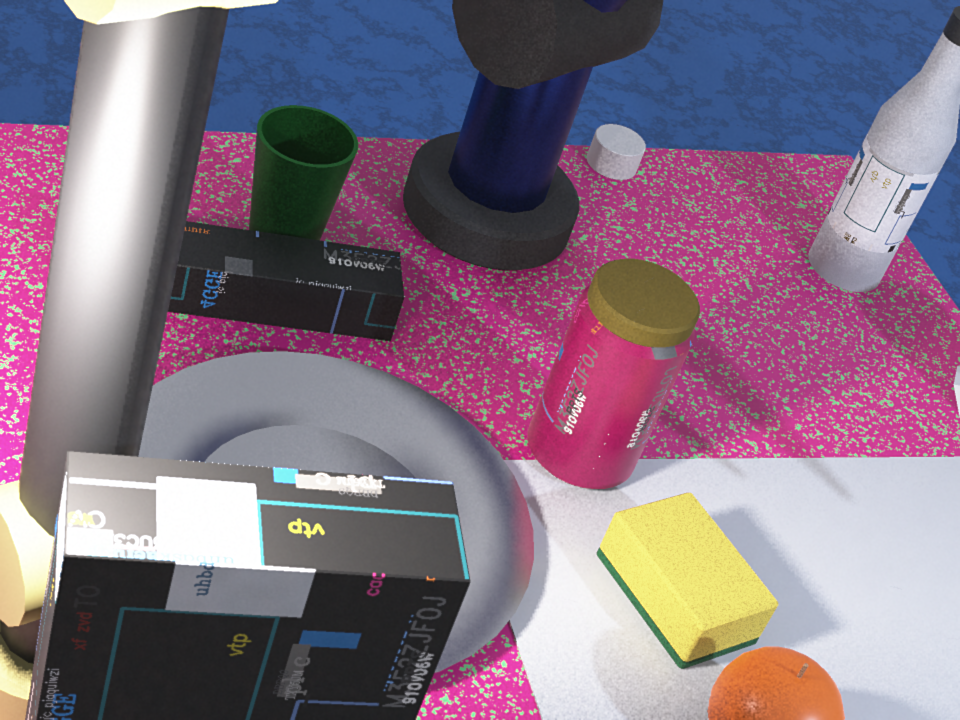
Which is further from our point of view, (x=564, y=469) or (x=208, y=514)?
(x=564, y=469)

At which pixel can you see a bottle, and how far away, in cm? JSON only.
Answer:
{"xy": [892, 172], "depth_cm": 128.2}

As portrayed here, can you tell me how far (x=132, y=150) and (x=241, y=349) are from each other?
471 mm

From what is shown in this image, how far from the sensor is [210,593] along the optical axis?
2.334 feet

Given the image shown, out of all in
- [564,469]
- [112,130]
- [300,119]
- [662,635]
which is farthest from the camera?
[300,119]

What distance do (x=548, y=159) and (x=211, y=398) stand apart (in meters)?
0.315

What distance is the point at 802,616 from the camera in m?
1.075

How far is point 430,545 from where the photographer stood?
2.422ft

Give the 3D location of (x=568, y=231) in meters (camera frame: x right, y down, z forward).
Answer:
(0.064, -0.093, 1.266)

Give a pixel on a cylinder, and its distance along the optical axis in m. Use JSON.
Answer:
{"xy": [616, 151], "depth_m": 1.365}

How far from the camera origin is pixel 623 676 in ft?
3.285

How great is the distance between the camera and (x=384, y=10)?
9.230ft

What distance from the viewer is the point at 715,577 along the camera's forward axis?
102.4 centimetres

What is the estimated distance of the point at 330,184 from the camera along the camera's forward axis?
1.150 metres

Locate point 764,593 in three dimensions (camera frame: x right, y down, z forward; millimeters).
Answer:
(167, 137, 1025)

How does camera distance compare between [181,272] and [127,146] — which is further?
[181,272]

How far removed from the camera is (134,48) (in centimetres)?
62.7

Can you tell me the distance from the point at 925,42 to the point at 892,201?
206.8 cm

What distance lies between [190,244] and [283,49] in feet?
5.200
